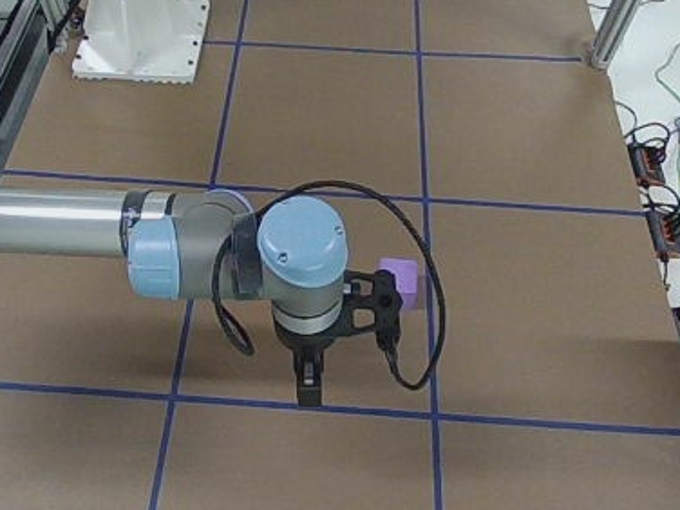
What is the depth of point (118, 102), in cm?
136.8
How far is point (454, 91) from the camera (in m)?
1.401
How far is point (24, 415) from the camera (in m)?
1.004
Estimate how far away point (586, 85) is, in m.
1.401
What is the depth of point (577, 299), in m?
1.118
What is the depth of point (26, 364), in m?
1.049
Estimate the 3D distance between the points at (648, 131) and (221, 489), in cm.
116.4
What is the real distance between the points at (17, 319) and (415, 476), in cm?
67.3
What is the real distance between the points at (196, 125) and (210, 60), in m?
0.185
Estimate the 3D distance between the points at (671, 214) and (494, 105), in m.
0.394
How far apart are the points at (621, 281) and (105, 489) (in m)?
0.886
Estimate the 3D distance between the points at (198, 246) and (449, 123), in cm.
87.8
